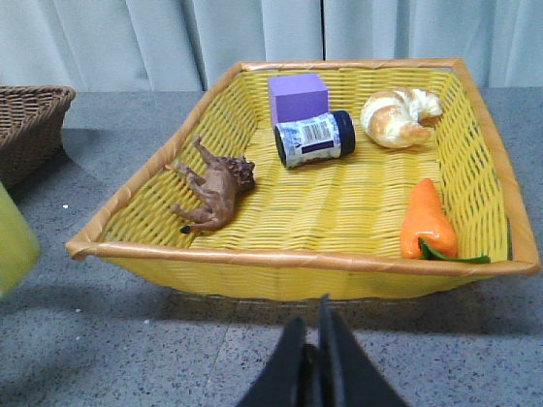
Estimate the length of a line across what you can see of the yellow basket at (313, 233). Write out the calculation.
Real size ≈ 30.0 cm
Edge pixels: (125, 184), (514, 176)
Size in pixels = √((514 − 125)² + (184 − 176)²) = 389 px
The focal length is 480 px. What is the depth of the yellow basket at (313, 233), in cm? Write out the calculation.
Depth = focal length × real size ÷ size in pixels = 480 × 30.0 ÷ 389 = 37.0 cm
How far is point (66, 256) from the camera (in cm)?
42.1
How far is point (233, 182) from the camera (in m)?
0.44
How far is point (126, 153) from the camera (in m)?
0.59
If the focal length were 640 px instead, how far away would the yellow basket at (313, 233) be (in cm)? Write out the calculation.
Depth = focal length × real size ÷ size in pixels = 640 × 30.0 ÷ 389 = 49.4 cm
